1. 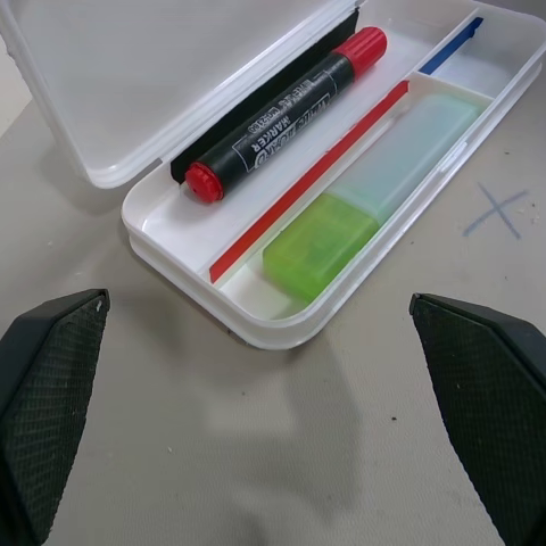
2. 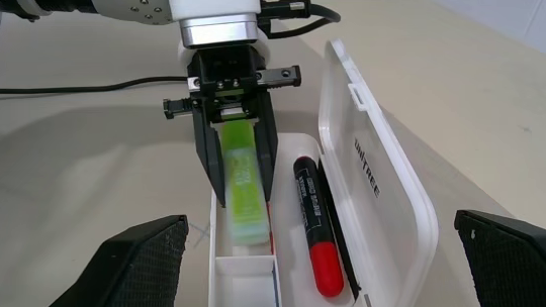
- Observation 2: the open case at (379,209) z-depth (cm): 20.7
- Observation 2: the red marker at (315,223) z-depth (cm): 25.6
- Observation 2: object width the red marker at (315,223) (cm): 1.6
